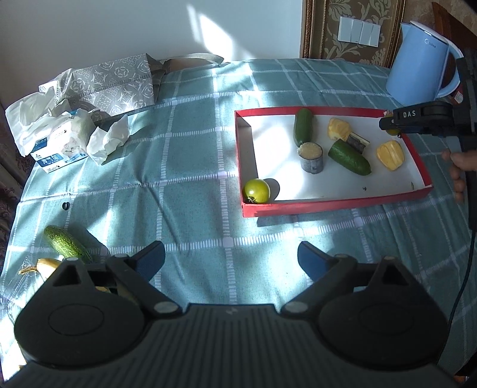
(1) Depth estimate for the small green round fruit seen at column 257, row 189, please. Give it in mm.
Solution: about 268 mm
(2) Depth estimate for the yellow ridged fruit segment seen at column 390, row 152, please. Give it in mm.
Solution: about 292 mm
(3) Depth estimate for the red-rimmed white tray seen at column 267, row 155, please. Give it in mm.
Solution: about 338 mm
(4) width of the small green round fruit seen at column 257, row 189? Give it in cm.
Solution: about 3.3 cm
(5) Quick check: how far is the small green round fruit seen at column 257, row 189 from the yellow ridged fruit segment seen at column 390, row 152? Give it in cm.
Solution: about 23.7 cm
